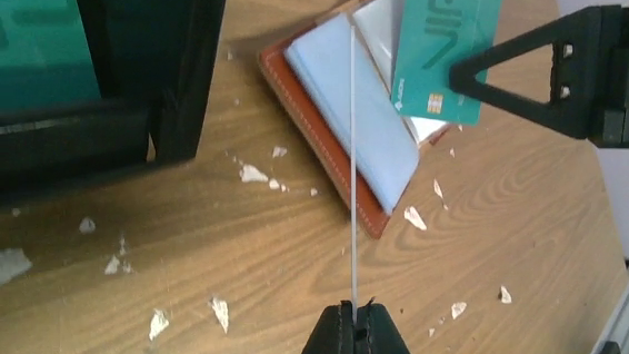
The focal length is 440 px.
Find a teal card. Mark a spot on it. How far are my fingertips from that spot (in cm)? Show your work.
Where the fingertips would meet: pixel (357, 333), depth ≈ 9.5 cm
Teal card: pixel (450, 16), depth ≈ 24.9 cm
Forward = object depth − fingertip depth = 24.9 − 9.5 = 15.4 cm
Right of the fingertips ≈ 5.5 cm
Down from the fingertips ≈ -12.6 cm
Straight-line distance = √(forward² + right² + down²) = √(15.4² + 5.5² + (-12.6)²) = 20.6 cm
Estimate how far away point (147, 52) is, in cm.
12.7
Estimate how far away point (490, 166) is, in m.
0.355
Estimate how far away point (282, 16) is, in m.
0.222
